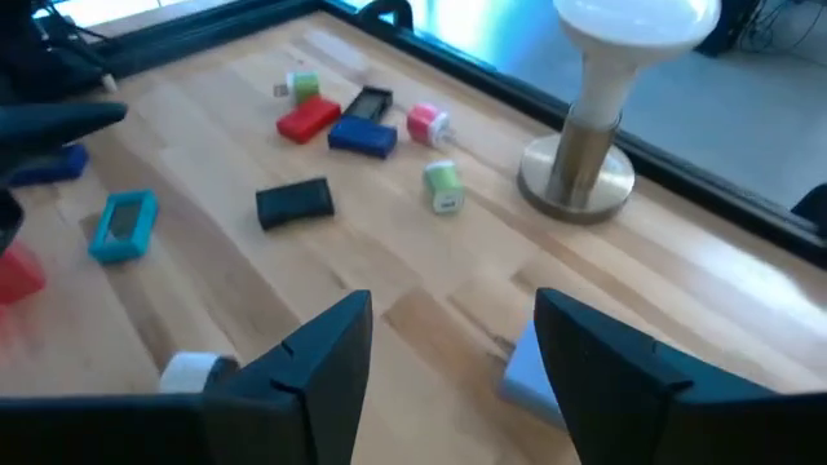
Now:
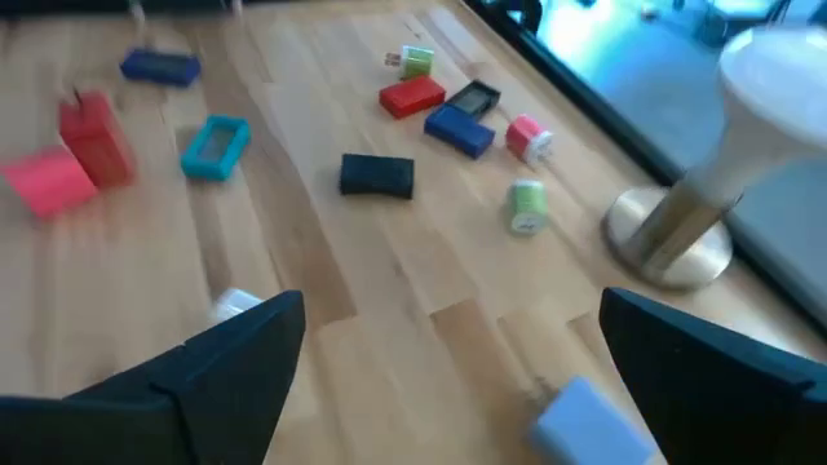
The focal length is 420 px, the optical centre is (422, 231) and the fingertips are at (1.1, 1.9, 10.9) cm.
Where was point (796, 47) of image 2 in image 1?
out of view
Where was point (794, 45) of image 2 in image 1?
out of view
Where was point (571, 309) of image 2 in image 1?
[512, 264]
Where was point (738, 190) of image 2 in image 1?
[616, 111]
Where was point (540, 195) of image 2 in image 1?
[452, 172]
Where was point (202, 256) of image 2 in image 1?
[139, 333]
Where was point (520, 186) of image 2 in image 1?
[431, 170]
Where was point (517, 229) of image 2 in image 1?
[441, 209]
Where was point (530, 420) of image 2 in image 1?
[499, 376]
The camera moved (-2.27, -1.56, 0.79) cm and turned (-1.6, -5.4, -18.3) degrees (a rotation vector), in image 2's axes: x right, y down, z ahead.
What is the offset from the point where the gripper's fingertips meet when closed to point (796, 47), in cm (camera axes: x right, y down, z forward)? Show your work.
In image 1: out of view, so can't triangulate
Estimated depth ≈ 22.9 cm
Right of the camera ≈ 20.7 cm
Down from the camera ≈ -10.2 cm
From the fingertips = (right, down, depth) - fingertips = (20.7, -10.2, 22.9) - (1.1, 1.9, 10.9) = (19.6, -12.1, 12.0) cm
Between the fingers? no
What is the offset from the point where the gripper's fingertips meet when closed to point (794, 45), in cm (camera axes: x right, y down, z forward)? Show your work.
In image 1: out of view, so can't triangulate
Estimated depth ≈ 23.0 cm
Right of the camera ≈ 20.6 cm
Down from the camera ≈ -10.3 cm
From the fingertips = (right, down, depth) - fingertips = (20.6, -10.3, 23.0) - (1.1, 1.9, 10.9) = (19.5, -12.2, 12.1) cm
Between the fingers? no
